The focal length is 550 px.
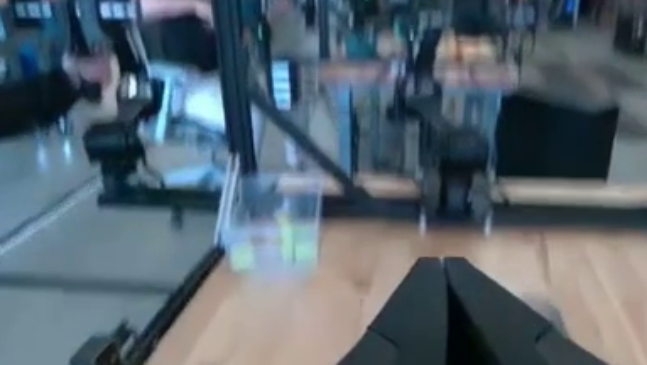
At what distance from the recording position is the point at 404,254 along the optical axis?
0.823 meters

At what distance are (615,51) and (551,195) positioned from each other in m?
4.664

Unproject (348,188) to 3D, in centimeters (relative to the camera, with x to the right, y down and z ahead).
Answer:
(4.6, 1.0, 93.1)

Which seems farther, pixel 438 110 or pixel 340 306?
pixel 438 110

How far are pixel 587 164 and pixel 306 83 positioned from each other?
1.453 m

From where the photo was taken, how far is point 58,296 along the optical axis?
2.278 metres

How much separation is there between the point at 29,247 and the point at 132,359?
90.50 inches

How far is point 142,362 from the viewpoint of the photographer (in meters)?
0.649

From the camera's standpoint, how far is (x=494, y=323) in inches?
2.88

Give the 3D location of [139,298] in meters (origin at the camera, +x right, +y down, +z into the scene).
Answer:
(-0.712, 0.455, 2.222)

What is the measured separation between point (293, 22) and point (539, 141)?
1.342m

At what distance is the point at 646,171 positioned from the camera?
10.308 ft

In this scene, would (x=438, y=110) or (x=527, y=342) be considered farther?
(x=438, y=110)

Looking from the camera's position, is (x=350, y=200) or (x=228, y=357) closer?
(x=228, y=357)

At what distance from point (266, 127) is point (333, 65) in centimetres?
128.1

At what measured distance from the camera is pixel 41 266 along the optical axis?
2.503 m

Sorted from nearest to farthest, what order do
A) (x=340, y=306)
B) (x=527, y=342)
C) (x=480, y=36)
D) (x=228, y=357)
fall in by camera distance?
(x=527, y=342) → (x=228, y=357) → (x=340, y=306) → (x=480, y=36)

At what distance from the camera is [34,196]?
124.31 inches

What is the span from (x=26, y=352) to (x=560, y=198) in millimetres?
1856

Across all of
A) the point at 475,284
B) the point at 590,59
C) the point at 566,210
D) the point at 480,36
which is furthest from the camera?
the point at 590,59

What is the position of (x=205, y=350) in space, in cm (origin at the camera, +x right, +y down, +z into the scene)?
(-13.7, 19.8, 65.7)

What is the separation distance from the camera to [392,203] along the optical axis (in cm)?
94.6

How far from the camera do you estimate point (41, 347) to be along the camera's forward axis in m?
1.991
